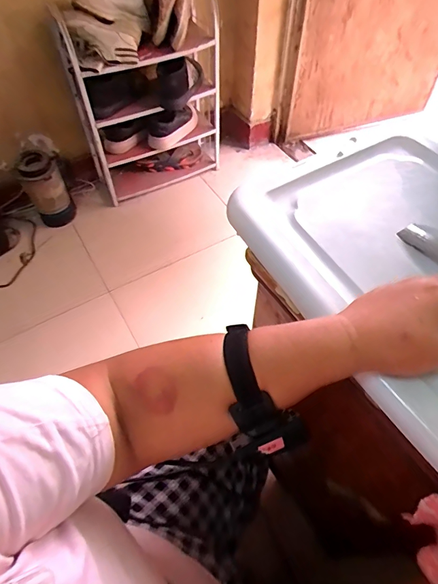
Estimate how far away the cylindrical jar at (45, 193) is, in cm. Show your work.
Edges: (29, 150), (61, 227)
Actual span ≈ 31.1 cm
Apparent span = √((61 - 29)² + (227 - 150)²) = 83 px
Focal length ≈ 380 px
Depth = focal length · actual span / apparent span = 380 · 31.1 / 83 = 142.4 cm
